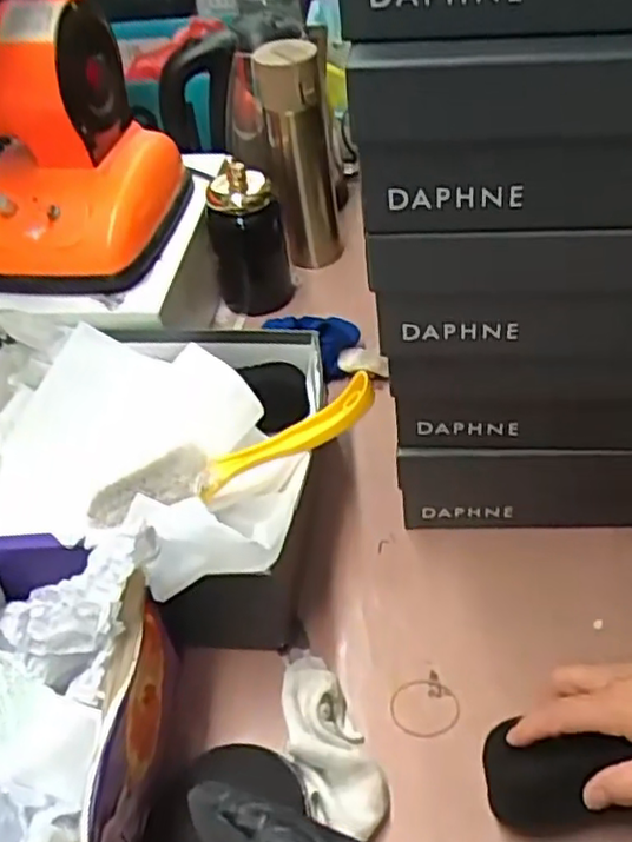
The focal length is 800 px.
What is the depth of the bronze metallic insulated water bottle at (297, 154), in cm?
86.1
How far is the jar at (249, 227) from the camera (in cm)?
85.8
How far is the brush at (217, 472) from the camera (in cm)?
58.6
